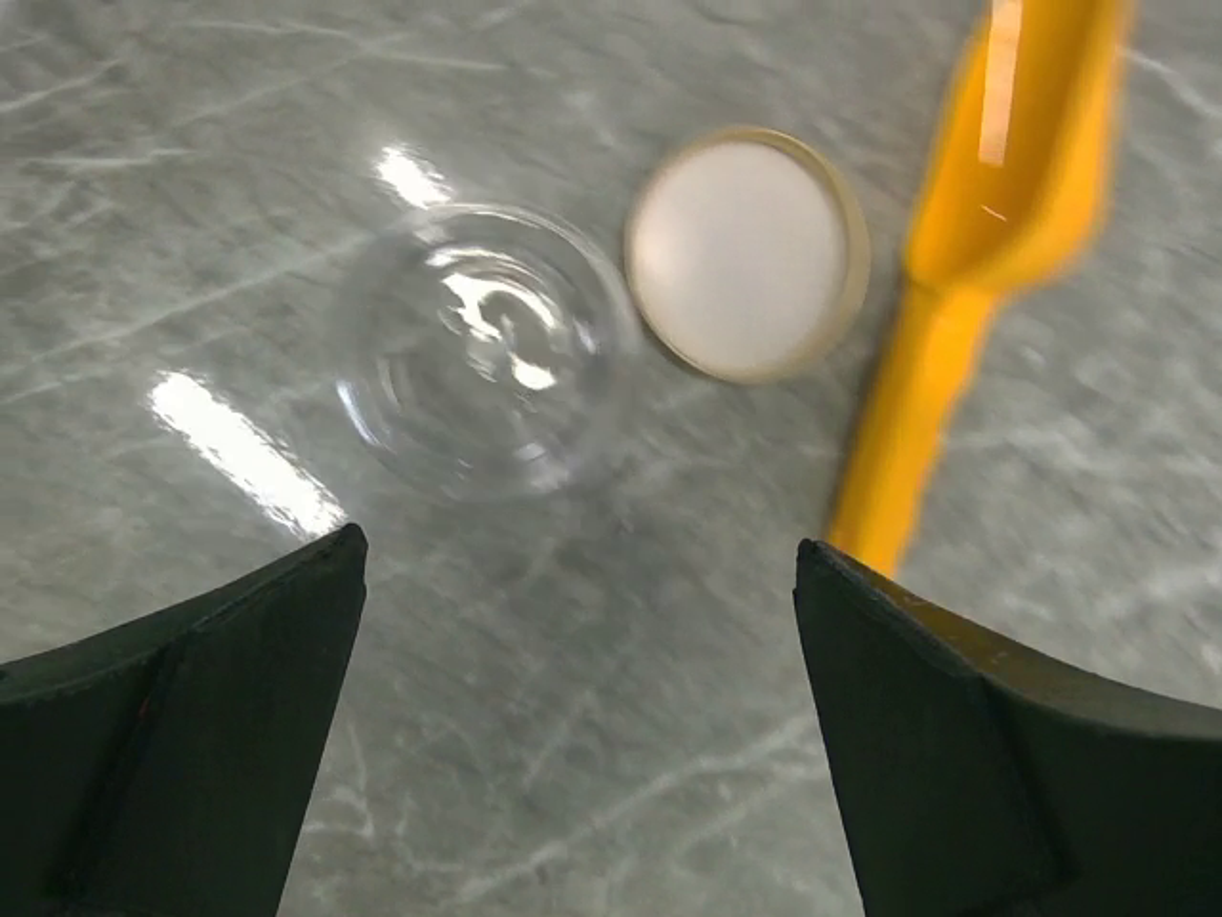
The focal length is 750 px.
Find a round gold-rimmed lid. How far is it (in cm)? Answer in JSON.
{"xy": [745, 239], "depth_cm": 26.7}
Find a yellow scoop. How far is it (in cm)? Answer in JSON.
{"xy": [1016, 186], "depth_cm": 24.4}
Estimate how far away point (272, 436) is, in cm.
24.7
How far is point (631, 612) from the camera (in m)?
0.283
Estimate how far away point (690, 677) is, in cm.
29.2
